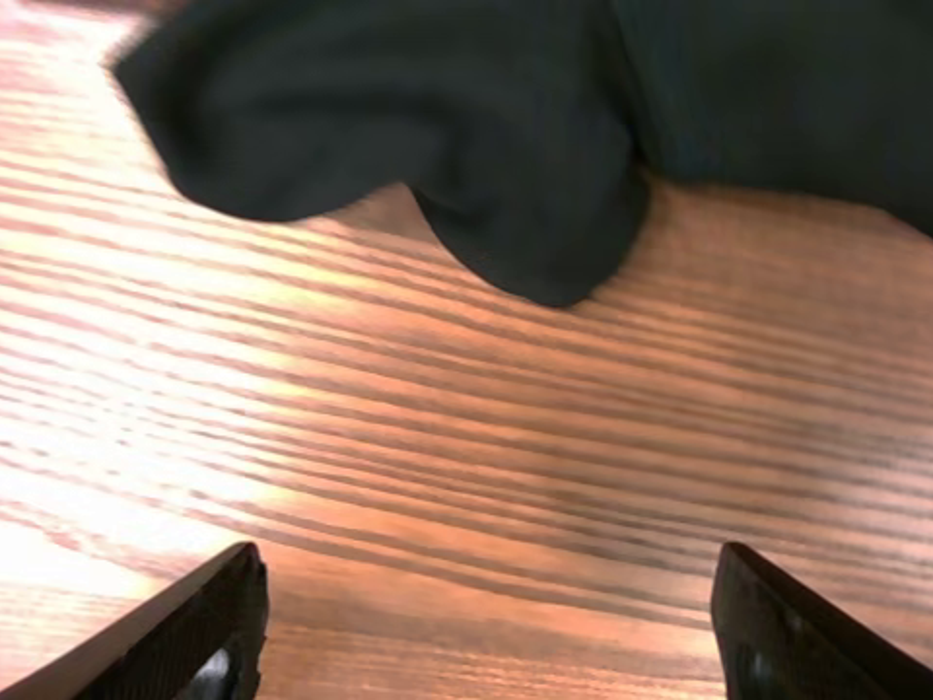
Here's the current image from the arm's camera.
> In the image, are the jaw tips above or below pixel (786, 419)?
The jaw tips appear below pixel (786, 419) in the image.
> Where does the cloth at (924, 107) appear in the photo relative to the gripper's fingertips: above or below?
In the photo, the cloth at (924, 107) is above the gripper's fingertips.
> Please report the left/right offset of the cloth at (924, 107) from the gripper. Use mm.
The horizontal offset in the image from the tool tip to the cloth at (924, 107) is 128 millimeters right.
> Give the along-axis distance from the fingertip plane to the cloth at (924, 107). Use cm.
In the pointing direction, the distance still to close between the jaws and the cloth at (924, 107) is 12.8 centimeters.
